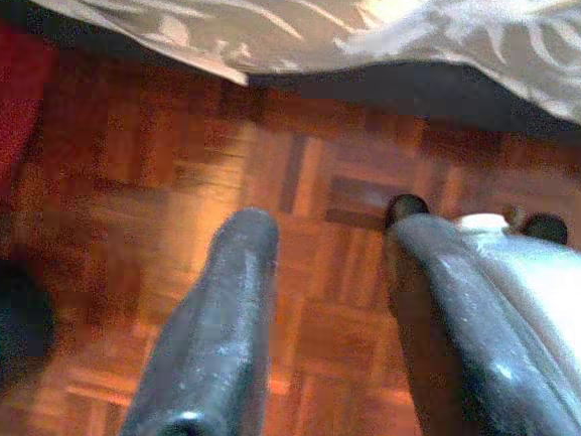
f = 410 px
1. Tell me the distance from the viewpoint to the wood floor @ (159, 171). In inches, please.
Roughly 26.0 in from the viewpoint.
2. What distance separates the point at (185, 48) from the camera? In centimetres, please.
Somewhere near 36.6 cm.
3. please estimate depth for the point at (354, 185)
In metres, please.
0.639 m from the camera.
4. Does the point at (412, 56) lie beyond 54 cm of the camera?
no
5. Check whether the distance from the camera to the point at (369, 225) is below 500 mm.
no
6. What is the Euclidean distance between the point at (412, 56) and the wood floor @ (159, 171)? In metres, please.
My estimate is 0.464 m.
